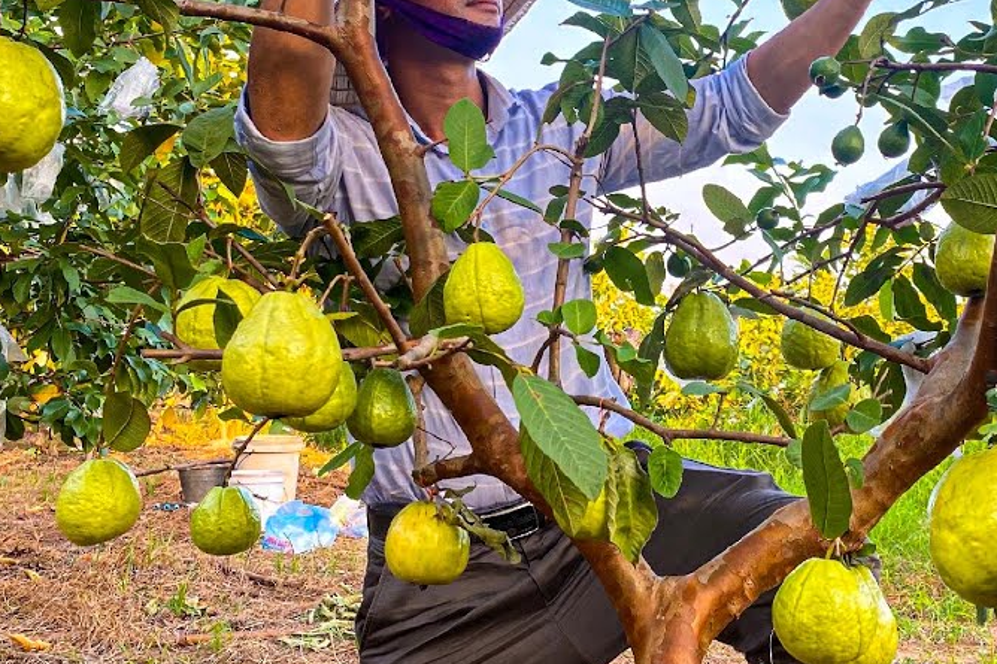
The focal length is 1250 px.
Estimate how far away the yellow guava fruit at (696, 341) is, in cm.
150.8
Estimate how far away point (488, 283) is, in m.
1.14
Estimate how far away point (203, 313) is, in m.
1.25
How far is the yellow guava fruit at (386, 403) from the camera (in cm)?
127.5
